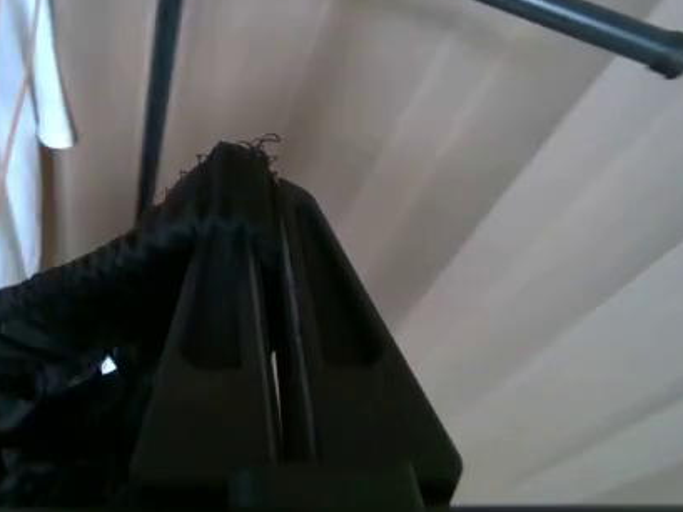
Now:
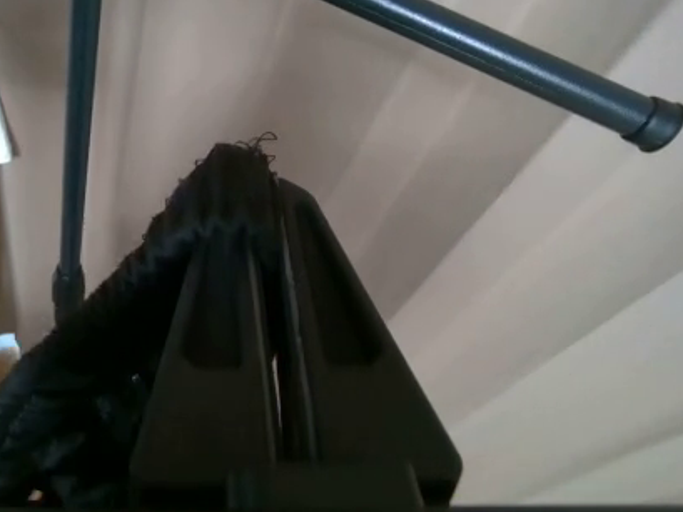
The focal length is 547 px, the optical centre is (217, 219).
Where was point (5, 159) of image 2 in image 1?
[67, 145]
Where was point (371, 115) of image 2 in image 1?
[411, 87]
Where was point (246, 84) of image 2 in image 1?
[293, 63]
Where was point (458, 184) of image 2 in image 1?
[494, 149]
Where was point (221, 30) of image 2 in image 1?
[271, 14]
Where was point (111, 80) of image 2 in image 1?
hidden
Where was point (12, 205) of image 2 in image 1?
[69, 191]
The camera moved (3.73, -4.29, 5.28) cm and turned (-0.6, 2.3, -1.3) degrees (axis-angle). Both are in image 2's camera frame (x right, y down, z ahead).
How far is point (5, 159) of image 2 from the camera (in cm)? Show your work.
In image 1: (67, 145)
Lens distortion: small
Corrected for the turn = (67, 145) rotated by (0.6, -2.3, 1.3) degrees = (45, 135)
Shift in x = 45 - 5 = 40 px
Pixels from centre = 45 - 217 = -172 px
Depth = (focal length * move right - pixels from centre * move ahead) / shift = (547 * 3.73 - (-172) * 5.28) / 40 = (2040.31 - (-908.16)) / 40 = 2948.47 / 40 = 73.7 cm
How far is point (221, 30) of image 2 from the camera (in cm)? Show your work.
In image 1: (271, 14)
Lens distortion: small
Corrected for the turn = (271, 14) rotated by (0.6, -2.3, 1.3) degrees = (254, 9)
Shift in x = 254 - 221 = 33 px
Pixels from centre = 254 - 217 = 37 px
Depth = (focal length * move right - pixels from centre * move ahead) / shift = (547 * 3.73 - 37 * 5.28) / 33 = (2040.31 - 195.36) / 33 = 1844.95 / 33 = 55.9 cm
